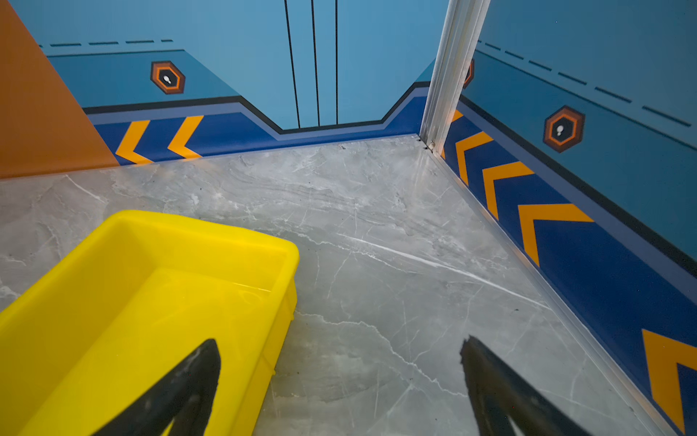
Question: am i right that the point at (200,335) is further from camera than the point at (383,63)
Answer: No.

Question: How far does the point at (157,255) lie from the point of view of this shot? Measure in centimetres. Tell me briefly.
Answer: The camera depth at the point at (157,255) is 25.1 centimeters.

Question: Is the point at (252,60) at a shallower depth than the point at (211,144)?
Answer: Yes.

